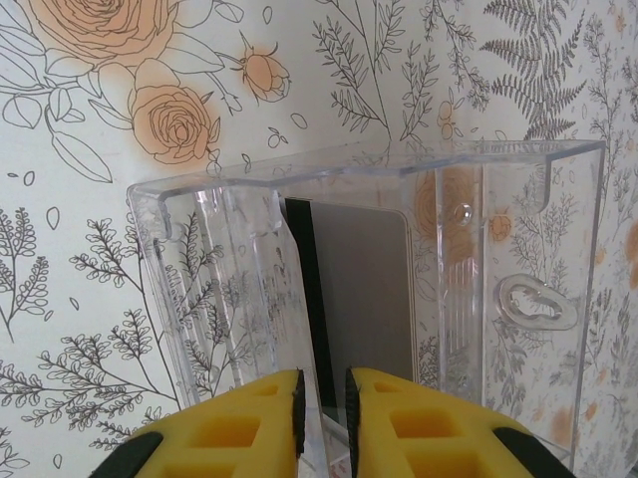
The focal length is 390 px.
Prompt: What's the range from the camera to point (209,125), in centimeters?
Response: 14.0 cm.

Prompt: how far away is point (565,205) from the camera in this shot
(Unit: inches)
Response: 11.1 in.

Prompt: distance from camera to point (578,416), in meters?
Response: 0.371 m.

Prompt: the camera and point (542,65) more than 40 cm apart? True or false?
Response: False.

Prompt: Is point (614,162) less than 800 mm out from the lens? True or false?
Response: True.

